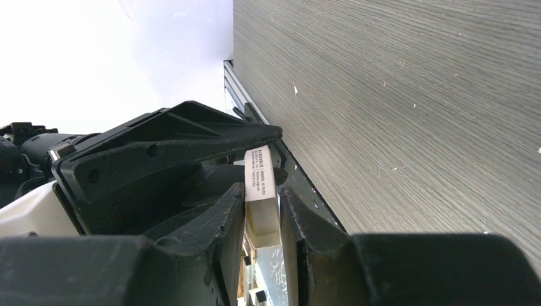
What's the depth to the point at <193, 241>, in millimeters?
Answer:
about 73 mm
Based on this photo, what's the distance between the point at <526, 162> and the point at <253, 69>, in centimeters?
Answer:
about 45.2 cm
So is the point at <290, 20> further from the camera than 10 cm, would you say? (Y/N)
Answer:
Y
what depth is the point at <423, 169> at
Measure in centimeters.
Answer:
about 20.5 cm
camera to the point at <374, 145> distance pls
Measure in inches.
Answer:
about 9.8 in
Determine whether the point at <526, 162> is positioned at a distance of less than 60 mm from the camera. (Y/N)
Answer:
N
